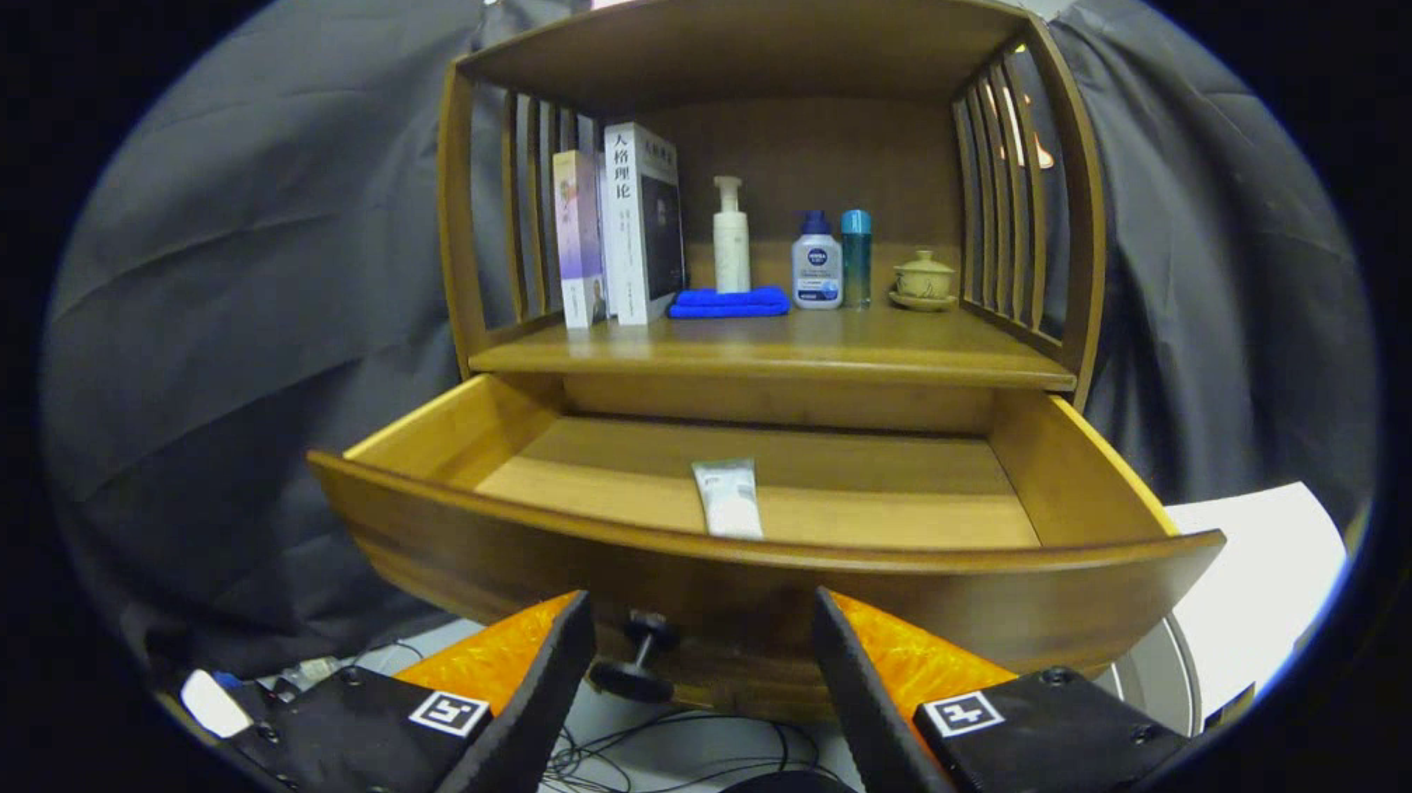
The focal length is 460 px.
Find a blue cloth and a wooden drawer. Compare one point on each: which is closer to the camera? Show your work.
Blue cloth: pixel (698, 304), depth ≈ 50.2 cm
Wooden drawer: pixel (955, 507), depth ≈ 31.8 cm
Depths: 31.8 < 50.2
Answer: wooden drawer
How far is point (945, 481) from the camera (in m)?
0.351
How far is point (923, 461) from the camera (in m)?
0.384
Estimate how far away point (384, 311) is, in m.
0.760
